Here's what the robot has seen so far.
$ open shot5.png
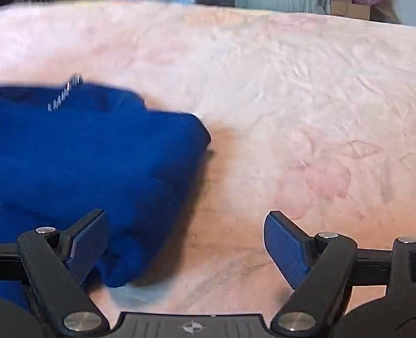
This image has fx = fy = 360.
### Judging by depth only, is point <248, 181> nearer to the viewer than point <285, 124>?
Yes.

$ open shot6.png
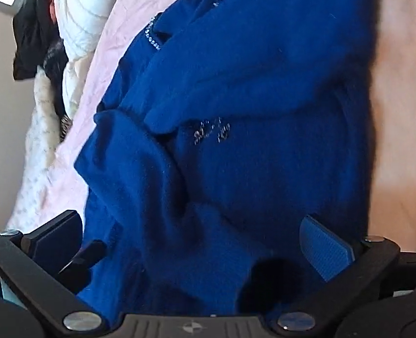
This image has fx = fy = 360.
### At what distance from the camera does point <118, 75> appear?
48.2 cm or so.

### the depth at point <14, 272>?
Approximately 7.1 cm.

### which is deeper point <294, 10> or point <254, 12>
Probably point <254, 12>.

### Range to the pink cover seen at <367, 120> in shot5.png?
The depth is 28.7 cm.

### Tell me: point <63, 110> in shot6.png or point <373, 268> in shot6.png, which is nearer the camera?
Point <373, 268> in shot6.png is closer to the camera.

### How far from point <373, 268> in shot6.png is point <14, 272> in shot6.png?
Roughly 8.1 cm.

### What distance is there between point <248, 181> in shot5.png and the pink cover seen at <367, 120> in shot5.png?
Roughly 12.8 cm.

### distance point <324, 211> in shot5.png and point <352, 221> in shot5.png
roughly 1.9 cm

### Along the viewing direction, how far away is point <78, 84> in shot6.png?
About 88.7 cm from the camera.

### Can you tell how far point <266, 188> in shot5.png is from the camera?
It's 23.3 cm away.

